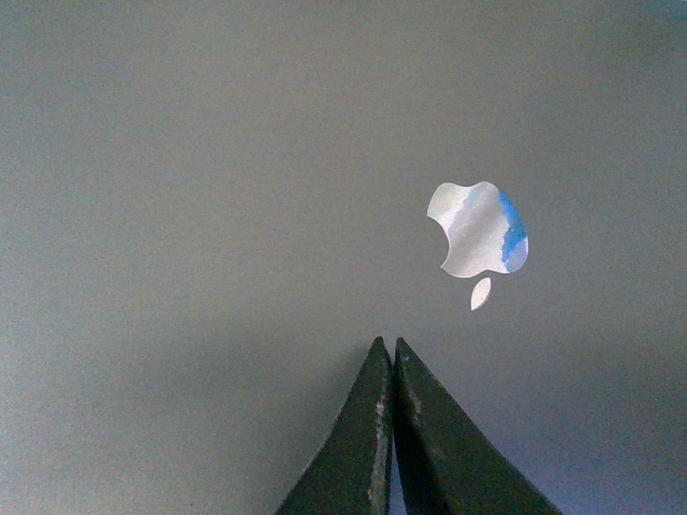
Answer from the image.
Question: Does the point at [454, 97] lie farther from the camera than the point at [140, 180]? True or false?
Answer: True.

Question: Estimate how far the point at [478, 319] lies from the point at [60, 403] in the physical scene. (in cm)
Answer: 10.5

Question: So is the point at [210, 49] further from the camera than 30 cm, would you say? True or false?
Answer: False.

Question: distance from the point at [140, 180] to the point at [210, 49], in cm?
Answer: 4.8

